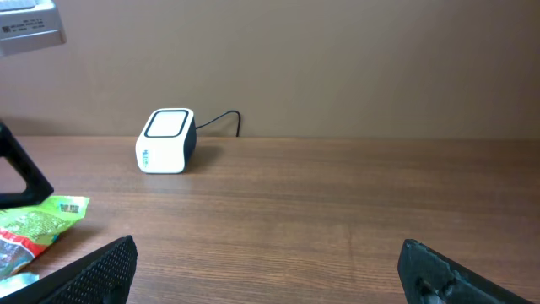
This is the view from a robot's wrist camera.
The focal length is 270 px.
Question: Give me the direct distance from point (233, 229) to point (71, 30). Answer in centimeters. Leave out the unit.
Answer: 55.9

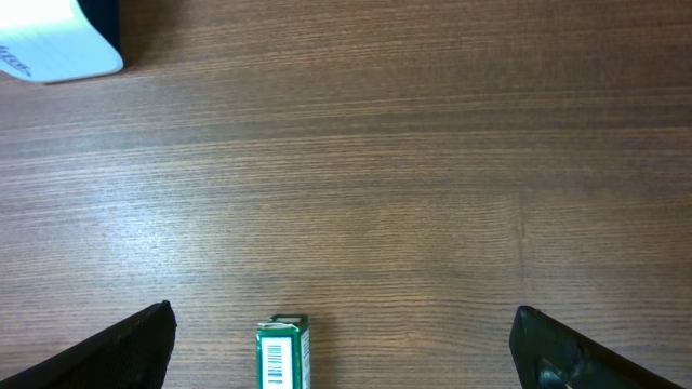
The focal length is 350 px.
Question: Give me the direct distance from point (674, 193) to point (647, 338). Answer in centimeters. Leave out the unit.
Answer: 9.5

